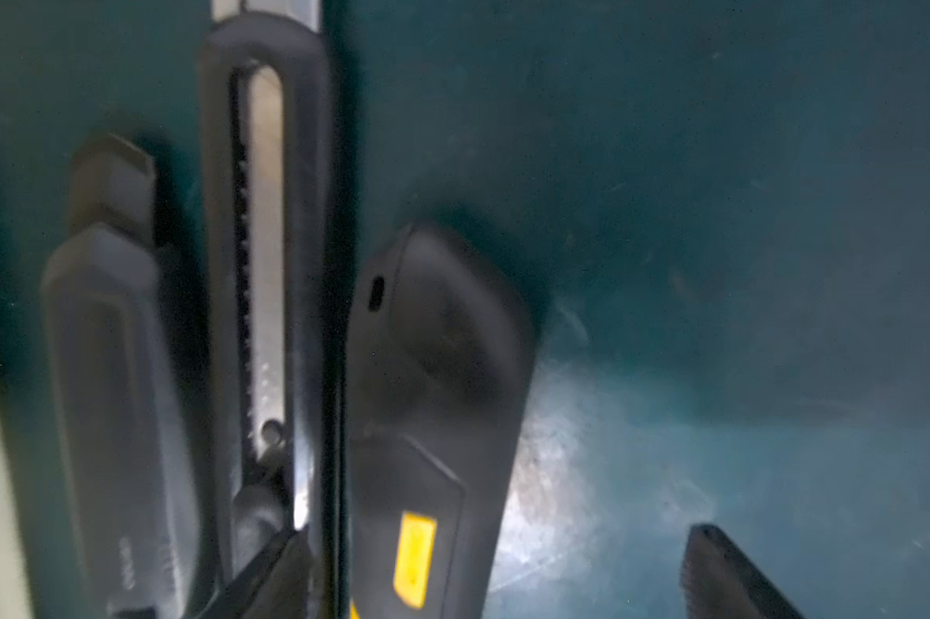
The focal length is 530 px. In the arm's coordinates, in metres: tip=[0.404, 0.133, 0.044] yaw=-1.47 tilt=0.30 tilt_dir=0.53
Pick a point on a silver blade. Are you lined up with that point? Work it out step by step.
Silver blade: pixel (265, 257)
Going straight down, the gripper lands at: (486, 545)
Gap right in the picture ≈ -0.047 m
Gap up in the picture ≈ 0.048 m
Picture right, in the arm's axes = (cos(yaw), sin(yaw)) = (cos(-1.47), sin(-1.47)) = (0.101, -0.995)
Picture up, in the arm's axes = (-sin(yaw), cos(yaw)) = (0.995, 0.101)
Move = gap right × picture right + gap up × picture up = -0.047 × (0.101, -0.995) + 0.048 × (0.995, 0.101) = (0.043, 0.052) m
Goal = tip + move = (0.404, 0.133) + (0.043, 0.052) = (0.447, 0.185) m
Distance to move = √(0.043² + 0.052²) = 0.067 m
Lined up (within 0.02 m)? 0.067 ≥ 0.02, so no
